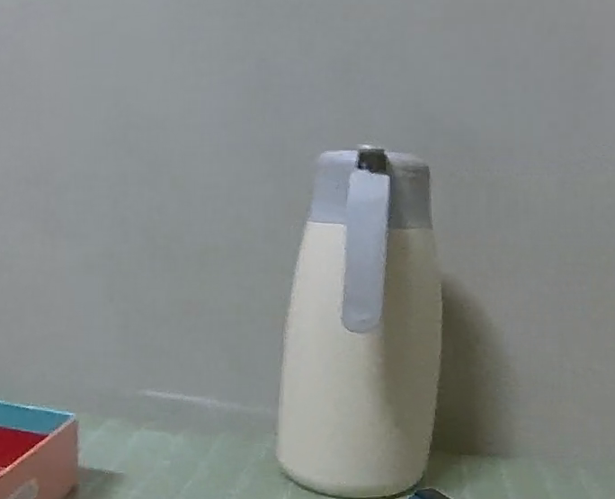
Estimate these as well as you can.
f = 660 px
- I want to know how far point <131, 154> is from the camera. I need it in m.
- 0.696 meters
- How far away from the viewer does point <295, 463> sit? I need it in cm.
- 52.4 centimeters
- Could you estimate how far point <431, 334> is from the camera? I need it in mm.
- 522 millimeters
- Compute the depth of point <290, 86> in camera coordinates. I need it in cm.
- 66.6 centimeters
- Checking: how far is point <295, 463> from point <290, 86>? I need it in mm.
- 363 millimeters
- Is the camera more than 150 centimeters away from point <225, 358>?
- no
